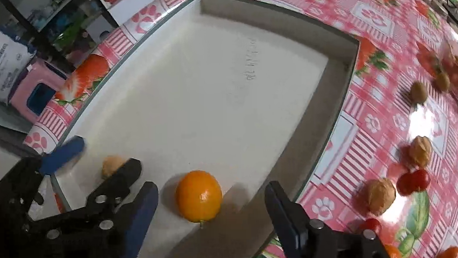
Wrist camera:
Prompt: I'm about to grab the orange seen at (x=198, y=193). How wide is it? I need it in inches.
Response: About 1.3 inches

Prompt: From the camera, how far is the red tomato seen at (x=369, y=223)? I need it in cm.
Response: About 10.5 centimetres

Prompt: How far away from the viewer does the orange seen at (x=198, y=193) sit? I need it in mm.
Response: About 127 millimetres

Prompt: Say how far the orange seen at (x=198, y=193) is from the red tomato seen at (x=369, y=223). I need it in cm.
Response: About 13.8 centimetres

